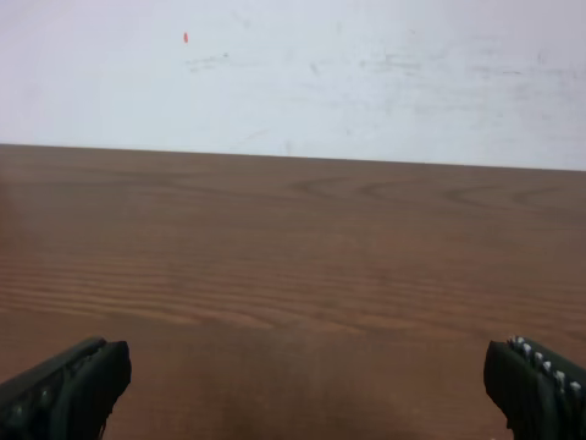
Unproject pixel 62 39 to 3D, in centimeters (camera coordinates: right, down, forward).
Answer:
(-32.2, -25.3, 56.6)

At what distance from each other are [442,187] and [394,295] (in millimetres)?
245

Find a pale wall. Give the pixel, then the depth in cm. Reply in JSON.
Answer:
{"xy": [320, 73], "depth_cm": 55.7}

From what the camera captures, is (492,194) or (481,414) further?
(492,194)

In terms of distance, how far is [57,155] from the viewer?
62.3 cm

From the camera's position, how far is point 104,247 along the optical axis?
41.8 cm

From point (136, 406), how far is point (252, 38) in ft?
1.53

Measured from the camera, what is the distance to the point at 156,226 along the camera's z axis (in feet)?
1.49

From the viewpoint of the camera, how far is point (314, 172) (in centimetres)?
57.7

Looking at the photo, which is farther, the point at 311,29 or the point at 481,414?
the point at 311,29

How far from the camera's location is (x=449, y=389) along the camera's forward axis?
27.5 cm

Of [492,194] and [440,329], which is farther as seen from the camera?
[492,194]

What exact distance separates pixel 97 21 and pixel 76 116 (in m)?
0.15

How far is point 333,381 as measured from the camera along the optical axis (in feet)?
0.92

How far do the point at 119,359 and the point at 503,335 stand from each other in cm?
31.6

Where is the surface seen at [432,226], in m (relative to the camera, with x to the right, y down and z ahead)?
(0.163, 0.008, 0.455)

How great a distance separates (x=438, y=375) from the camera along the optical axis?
0.932 feet

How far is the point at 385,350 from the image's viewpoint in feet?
1.00
